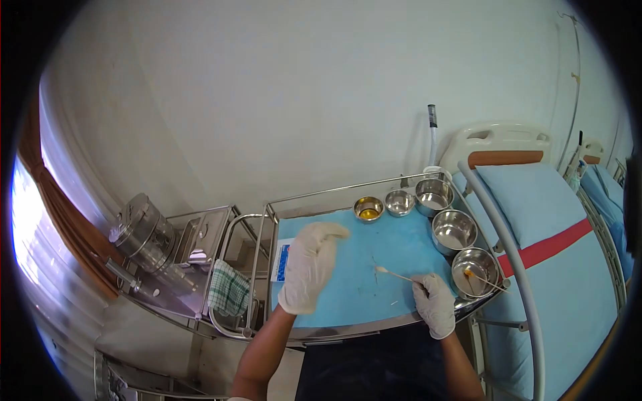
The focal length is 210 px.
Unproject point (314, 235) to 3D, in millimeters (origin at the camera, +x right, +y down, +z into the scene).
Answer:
(-19, 47, 295)

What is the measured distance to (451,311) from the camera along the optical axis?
0.321m

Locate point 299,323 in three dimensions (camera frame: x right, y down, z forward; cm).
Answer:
(-6.1, 25.9, 38.5)

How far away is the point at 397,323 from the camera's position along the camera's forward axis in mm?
365

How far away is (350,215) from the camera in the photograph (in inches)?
22.75

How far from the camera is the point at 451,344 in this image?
0.271 m

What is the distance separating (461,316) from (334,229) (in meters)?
0.588

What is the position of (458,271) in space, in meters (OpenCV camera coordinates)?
(0.309, 0.159, 0.391)

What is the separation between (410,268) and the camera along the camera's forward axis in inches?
16.83

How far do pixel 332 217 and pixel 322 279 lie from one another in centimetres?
32.5

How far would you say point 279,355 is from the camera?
279mm

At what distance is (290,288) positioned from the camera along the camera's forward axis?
10.98 inches

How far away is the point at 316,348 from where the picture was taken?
55.1 cm

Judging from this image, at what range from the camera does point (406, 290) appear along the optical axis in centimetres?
40.5

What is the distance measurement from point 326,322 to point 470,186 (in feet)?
2.003

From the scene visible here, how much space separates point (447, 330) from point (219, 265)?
0.582 metres

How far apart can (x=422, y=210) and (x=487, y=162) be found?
0.567 meters
